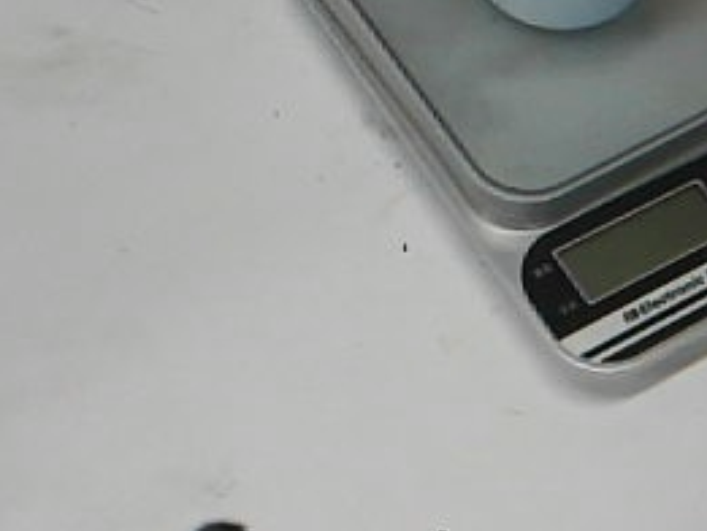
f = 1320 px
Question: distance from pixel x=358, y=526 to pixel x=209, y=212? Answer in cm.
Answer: 11.7cm

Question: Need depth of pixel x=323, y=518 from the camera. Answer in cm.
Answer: 37.5cm

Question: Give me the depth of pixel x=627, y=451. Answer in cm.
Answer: 38.0cm

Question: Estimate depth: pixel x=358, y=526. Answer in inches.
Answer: 14.7in

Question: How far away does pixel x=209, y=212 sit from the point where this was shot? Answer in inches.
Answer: 17.0in

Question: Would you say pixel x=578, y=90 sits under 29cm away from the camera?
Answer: no

